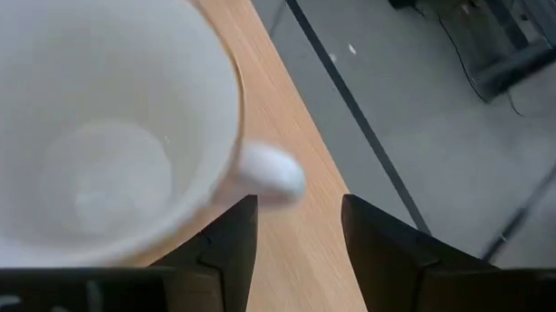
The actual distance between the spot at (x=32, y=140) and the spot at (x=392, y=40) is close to 207.0cm.
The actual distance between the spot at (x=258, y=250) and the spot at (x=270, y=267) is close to 1.4cm.
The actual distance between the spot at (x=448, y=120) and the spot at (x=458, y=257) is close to 212.4cm.
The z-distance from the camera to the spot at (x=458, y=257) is 6.4cm.
